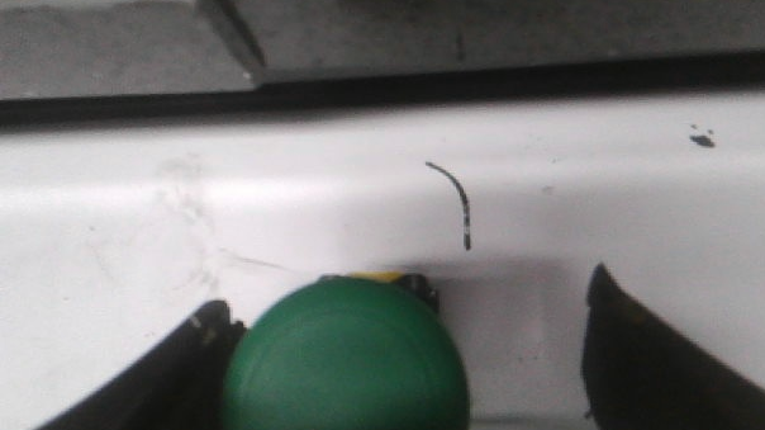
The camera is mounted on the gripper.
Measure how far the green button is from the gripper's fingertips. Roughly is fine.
3 cm
